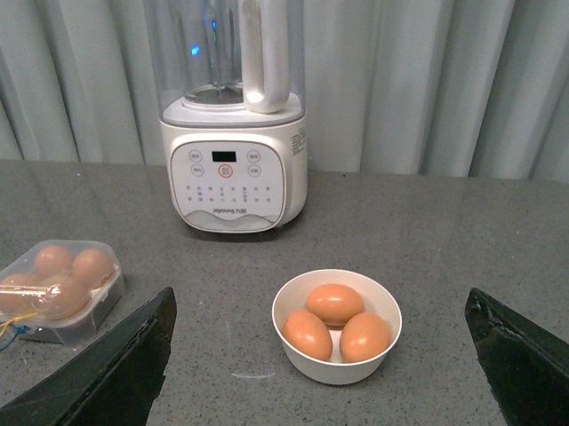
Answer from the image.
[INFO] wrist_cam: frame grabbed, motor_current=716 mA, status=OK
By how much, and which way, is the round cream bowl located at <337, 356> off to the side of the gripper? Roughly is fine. right by 40 millimeters
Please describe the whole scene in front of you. A dark grey speckled surface stretches back to a pale, pleated curtain. A white appliance with a clear top stands towards the back, with a round pale bowl holding three brown eggs in front of it. On the left is a clear plastic container with more brown, egg-like items inside, and two dark gripper fingers show at the lower edges.
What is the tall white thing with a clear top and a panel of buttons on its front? It is a countertop kitchen appliance that looks like a blender or soy milk maker.
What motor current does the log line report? 716 mA
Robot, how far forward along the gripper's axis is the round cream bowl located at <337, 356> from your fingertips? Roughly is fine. 144 millimeters
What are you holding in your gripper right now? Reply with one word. Nothing
